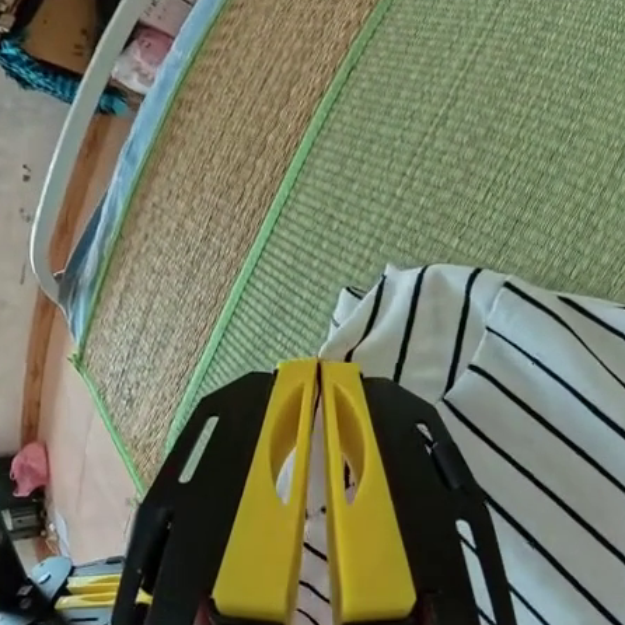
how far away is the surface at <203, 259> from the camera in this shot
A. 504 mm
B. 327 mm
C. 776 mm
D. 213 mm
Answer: B. 327 mm
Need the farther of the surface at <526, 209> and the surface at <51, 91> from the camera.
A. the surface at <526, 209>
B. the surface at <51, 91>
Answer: B. the surface at <51, 91>
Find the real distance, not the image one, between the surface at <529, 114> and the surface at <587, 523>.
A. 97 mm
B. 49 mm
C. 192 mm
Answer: C. 192 mm
